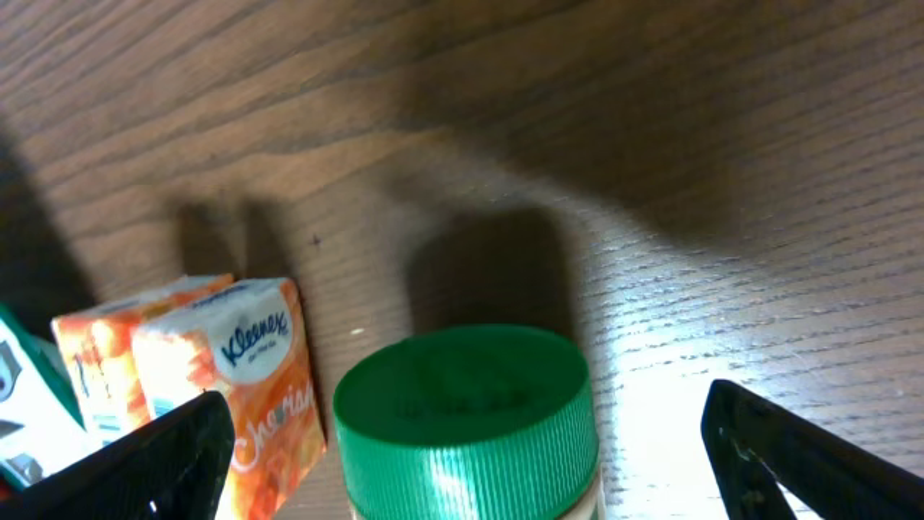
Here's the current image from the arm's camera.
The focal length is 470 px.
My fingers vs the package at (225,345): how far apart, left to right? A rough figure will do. Left 7 cm
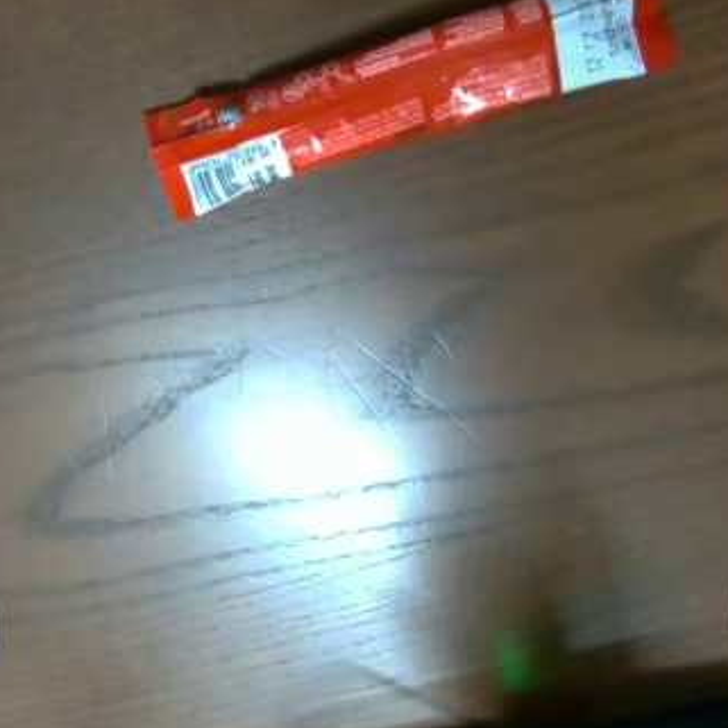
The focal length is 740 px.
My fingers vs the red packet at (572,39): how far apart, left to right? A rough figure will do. Right 6 cm
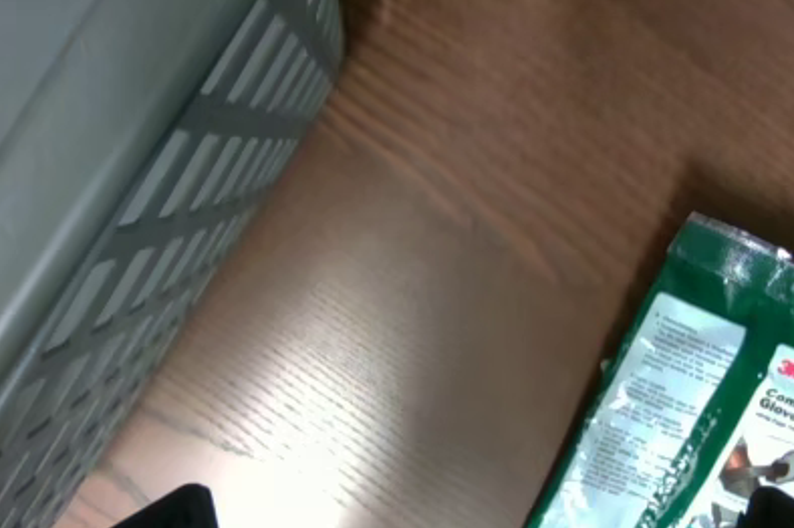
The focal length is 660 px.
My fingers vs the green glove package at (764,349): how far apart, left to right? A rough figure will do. Right 15 cm
